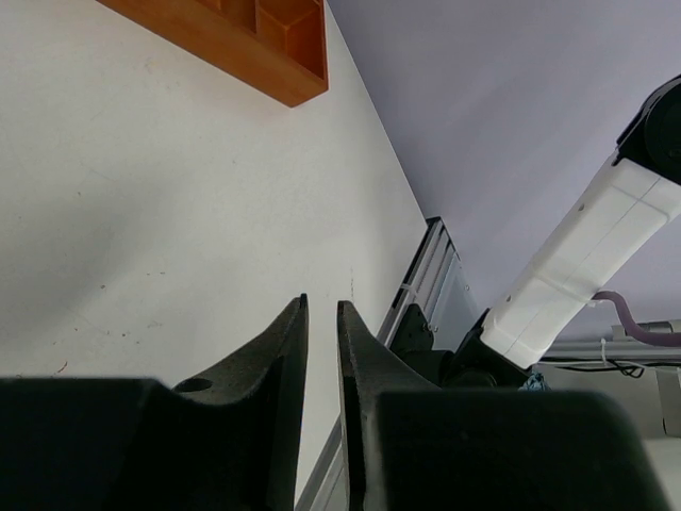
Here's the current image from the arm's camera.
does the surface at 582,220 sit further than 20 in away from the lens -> nope
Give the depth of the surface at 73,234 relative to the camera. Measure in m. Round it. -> 0.24 m
